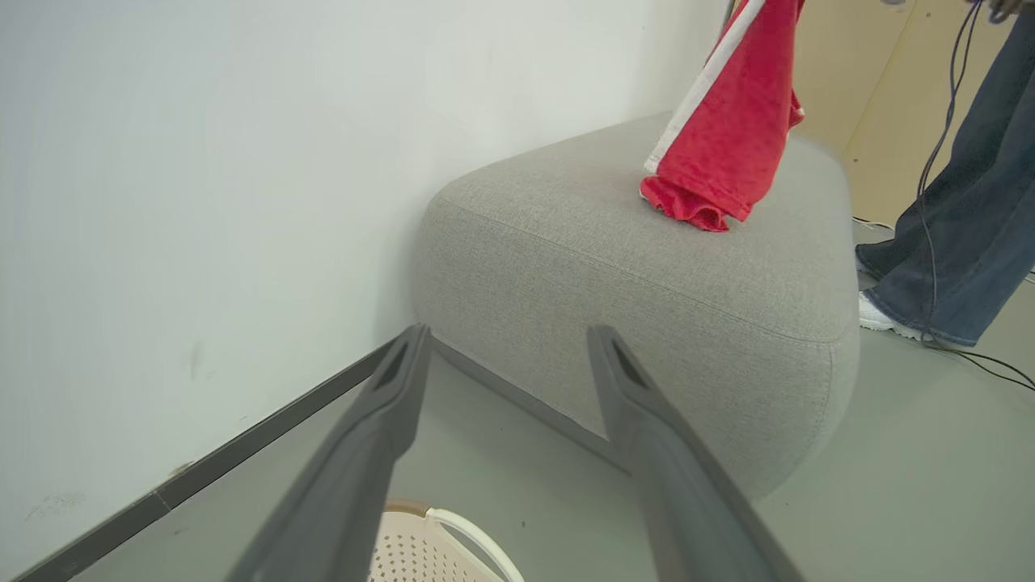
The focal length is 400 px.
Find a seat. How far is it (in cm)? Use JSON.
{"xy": [646, 267], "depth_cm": 41.5}
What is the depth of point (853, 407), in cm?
73.2
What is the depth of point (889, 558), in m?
0.507
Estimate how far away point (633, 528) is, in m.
0.512
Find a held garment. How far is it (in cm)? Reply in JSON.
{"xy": [720, 137], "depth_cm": 41.6}
